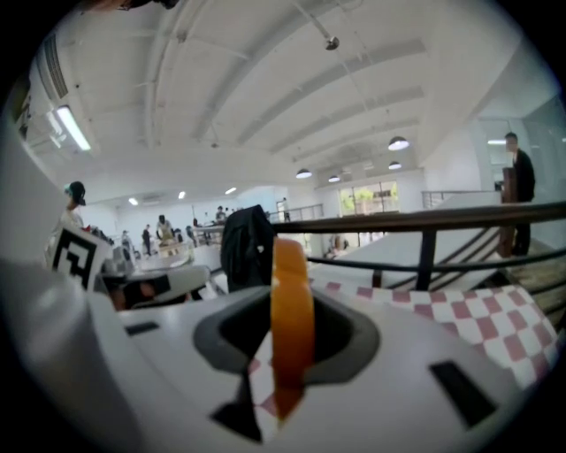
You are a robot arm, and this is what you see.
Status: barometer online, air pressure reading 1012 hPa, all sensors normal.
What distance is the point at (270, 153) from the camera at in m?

It's roughly 4.62 meters from the lens.

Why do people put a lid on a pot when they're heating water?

A lid traps the heat and steam, so the water boils sooner.

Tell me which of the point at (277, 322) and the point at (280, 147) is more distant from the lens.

The point at (280, 147).

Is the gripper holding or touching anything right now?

It appears to be holding an upright orange object between its dark jaws.

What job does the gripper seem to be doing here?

It seems to be handling an orange object over a checkered surface.

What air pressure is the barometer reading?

The barometer is reading 1012 hPa.

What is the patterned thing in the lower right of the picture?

A red and white checkered cloth

